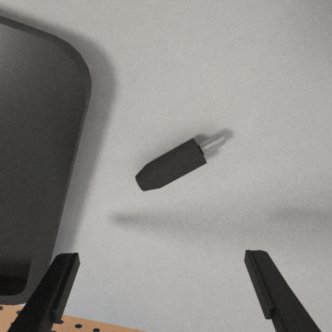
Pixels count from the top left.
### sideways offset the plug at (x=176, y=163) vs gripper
0.6cm to the right

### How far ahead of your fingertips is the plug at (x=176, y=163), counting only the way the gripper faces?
1.6cm

